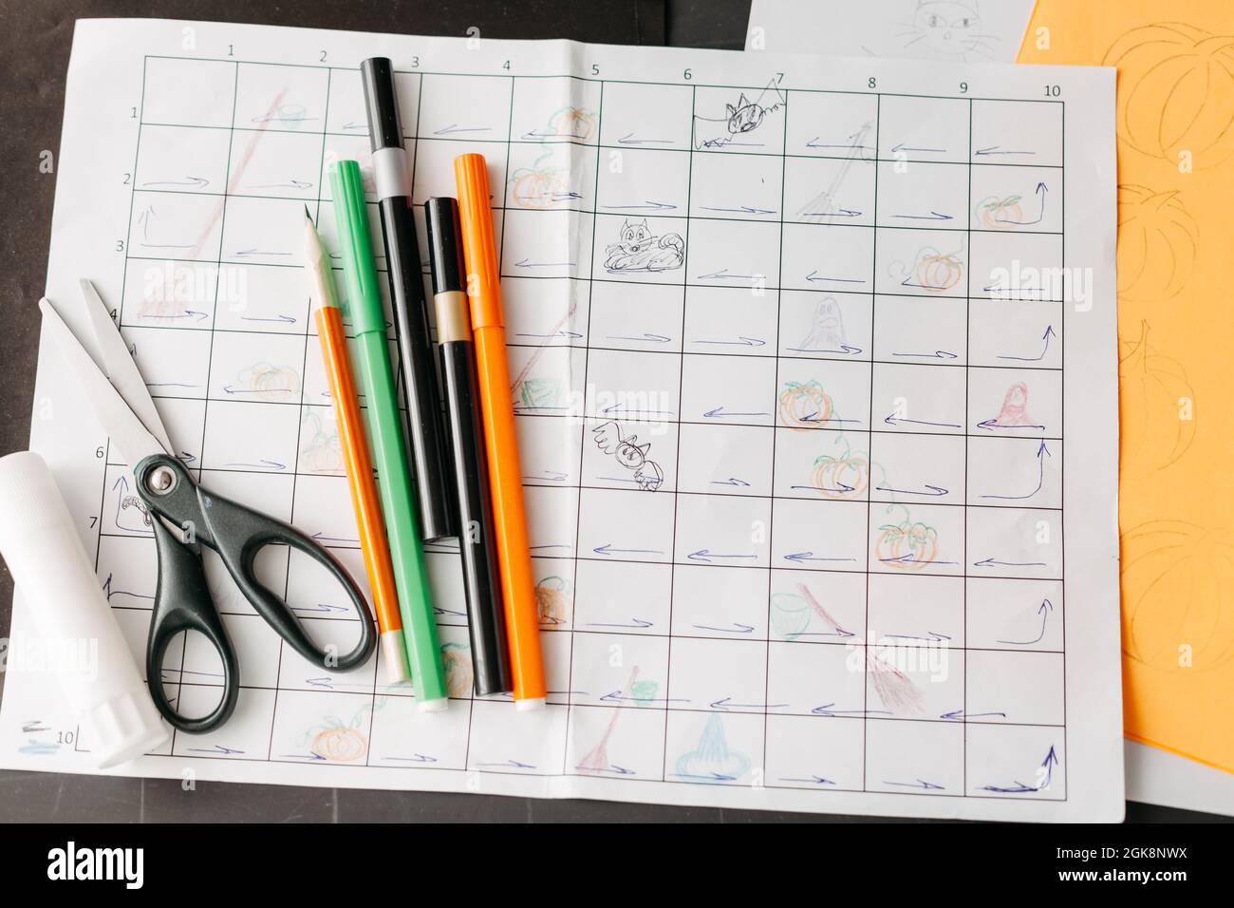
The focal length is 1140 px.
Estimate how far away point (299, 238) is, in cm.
32.9
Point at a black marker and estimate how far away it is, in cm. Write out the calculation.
Location: (465, 450)
Edge pixels: (439, 198), (495, 690)
Size in pixels = √((495 − 439)² + (690 − 198)²) = 495 px
Physical size ≈ 13.7 cm
Distance = focal length × physical size / size in pixels = 1140 × 13.7 / 495 = 31.6 cm
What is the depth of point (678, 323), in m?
0.327
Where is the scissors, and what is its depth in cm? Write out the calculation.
Location: (190, 525)
Edge pixels: (46, 299), (331, 670)
Size in pixels = √((331 − 46)² + (670 − 299)²) = 468 px
Physical size ≈ 12.9 cm
Distance = focal length × physical size / size in pixels = 1140 × 12.9 / 468 = 31.4 cm
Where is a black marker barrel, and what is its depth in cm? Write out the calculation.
Location: (408, 302)
Edge pixels: (375, 57), (442, 535)
Size in pixels = √((442 − 375)² + (535 − 57)²) = 483 px
Physical size ≈ 13.5 cm
Distance = focal length × physical size / size in pixels = 1140 × 13.5 / 483 = 31.9 cm
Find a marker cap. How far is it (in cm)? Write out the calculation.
Location: (479, 241)
Edge pixels: (469, 155), (489, 327)
Size in pixels = √((489 − 469)² + (327 − 155)²) = 173 px
Physical size ≈ 4.9 cm
Distance = focal length × physical size / size in pixels = 1140 × 4.9 / 173 = 32.3 cm
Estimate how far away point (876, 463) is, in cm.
32.6
